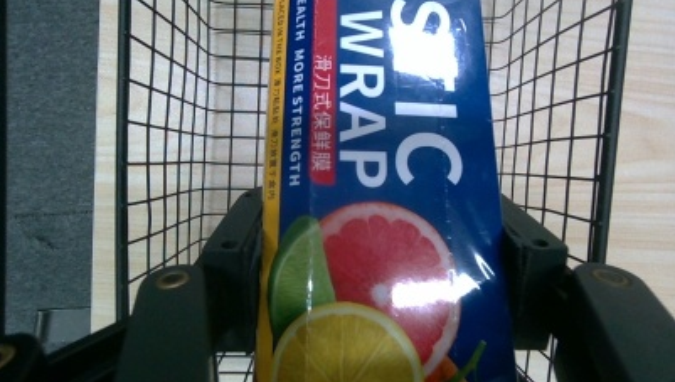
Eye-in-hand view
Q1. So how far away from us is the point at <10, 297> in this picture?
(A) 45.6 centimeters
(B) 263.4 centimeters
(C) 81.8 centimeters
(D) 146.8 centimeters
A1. (C) 81.8 centimeters

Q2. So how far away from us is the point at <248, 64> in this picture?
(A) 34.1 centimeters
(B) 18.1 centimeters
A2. (B) 18.1 centimeters

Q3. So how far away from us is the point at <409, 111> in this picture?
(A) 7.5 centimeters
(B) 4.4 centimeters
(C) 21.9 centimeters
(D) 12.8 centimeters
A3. (A) 7.5 centimeters

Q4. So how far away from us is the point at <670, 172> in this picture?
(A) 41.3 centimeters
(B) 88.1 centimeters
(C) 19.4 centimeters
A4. (C) 19.4 centimeters

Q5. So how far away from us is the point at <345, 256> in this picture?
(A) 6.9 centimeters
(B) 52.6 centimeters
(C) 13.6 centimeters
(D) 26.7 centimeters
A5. (A) 6.9 centimeters

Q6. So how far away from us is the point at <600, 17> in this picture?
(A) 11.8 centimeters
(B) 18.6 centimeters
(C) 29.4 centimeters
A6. (B) 18.6 centimeters

